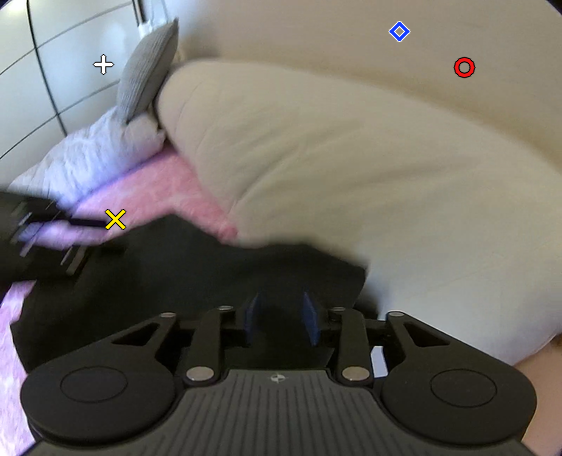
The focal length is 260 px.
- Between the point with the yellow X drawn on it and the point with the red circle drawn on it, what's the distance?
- 73.1cm.
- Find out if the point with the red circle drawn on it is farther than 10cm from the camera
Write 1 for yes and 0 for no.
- 1
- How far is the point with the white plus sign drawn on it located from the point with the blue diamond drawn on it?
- 195.7cm.
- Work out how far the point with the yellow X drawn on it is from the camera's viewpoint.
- 54.1cm.
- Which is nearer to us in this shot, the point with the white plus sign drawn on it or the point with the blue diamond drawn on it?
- The point with the blue diamond drawn on it.
